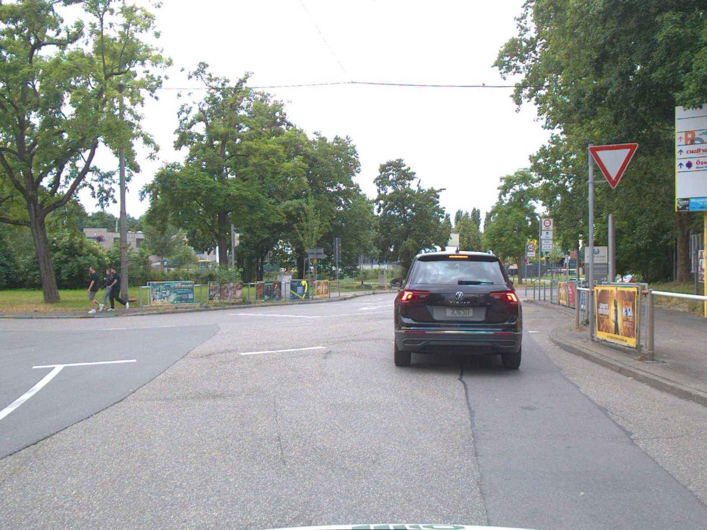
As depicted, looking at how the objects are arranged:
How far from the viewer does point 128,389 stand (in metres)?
8.59

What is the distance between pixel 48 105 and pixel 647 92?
2350 centimetres

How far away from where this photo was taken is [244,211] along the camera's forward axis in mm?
36487

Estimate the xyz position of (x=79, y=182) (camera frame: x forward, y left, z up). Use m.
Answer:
(30.15, 11.45, 3.31)

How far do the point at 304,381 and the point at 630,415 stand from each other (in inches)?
150

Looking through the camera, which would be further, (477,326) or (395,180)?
(395,180)

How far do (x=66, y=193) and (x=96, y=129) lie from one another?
893 centimetres

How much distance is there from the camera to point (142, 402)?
7.74 meters

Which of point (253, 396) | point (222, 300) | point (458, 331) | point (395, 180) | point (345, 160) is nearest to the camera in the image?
point (253, 396)

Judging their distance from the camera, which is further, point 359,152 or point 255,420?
point 359,152

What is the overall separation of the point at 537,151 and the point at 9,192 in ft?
95.8

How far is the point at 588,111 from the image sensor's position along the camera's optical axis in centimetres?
2189

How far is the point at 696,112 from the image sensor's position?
17.4 meters

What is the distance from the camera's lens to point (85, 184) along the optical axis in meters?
34.9

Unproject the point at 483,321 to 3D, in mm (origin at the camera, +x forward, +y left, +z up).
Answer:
(9405, -1718, -712)

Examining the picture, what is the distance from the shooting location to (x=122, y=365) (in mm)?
10829

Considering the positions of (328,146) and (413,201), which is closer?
(328,146)

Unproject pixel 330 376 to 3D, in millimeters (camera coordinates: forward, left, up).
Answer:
(9099, 297, -1354)

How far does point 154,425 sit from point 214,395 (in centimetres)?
156

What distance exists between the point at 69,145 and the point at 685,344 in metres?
27.4

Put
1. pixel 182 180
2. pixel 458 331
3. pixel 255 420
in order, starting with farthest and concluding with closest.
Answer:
1. pixel 182 180
2. pixel 458 331
3. pixel 255 420

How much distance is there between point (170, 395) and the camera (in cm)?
820

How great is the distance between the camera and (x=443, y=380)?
898 cm
